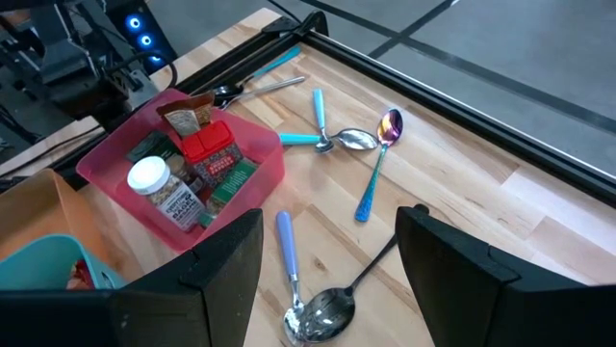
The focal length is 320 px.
If the image were rotated by two quarter turns, would the white-lidded jar sit on the left or right?
A. left
B. right
B.
Compared with the spot now at the image centre, does the white-lidded jar slip out of the picture later or earlier when the camera turns right?
A. earlier
B. later
A.
